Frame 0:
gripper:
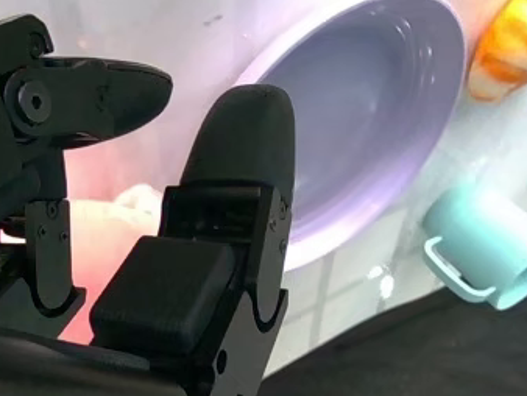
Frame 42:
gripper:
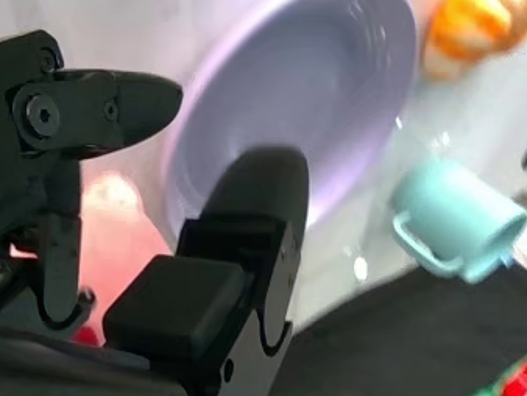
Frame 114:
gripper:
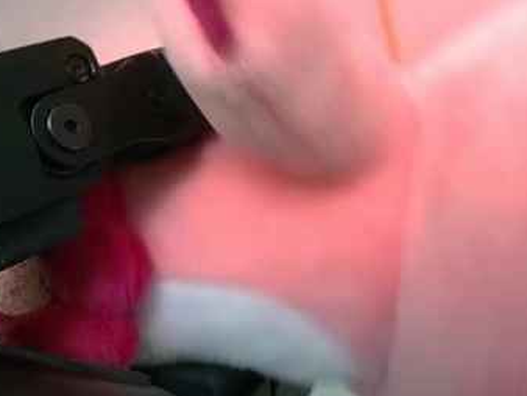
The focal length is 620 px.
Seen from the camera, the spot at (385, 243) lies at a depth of 8.6 cm.
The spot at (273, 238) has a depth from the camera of 8.8 cm.
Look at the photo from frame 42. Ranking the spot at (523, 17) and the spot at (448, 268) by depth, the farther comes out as the spot at (448, 268).
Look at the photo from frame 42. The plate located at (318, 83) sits 41.0 cm from the camera.
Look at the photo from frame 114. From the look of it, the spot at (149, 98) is 8.9 cm from the camera.
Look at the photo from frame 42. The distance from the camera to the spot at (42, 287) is 11.1 cm.
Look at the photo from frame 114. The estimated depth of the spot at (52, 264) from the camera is 8.7 cm.
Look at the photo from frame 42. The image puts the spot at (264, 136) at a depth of 41.0 cm.
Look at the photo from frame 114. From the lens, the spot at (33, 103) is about 8.0 cm away.
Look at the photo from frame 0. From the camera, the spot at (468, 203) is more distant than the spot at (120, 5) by 27.6 cm.
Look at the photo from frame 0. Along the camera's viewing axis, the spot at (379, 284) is 63.3 cm out.
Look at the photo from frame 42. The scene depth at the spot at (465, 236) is 51.4 cm.
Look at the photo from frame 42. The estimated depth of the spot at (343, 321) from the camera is 98.6 cm.
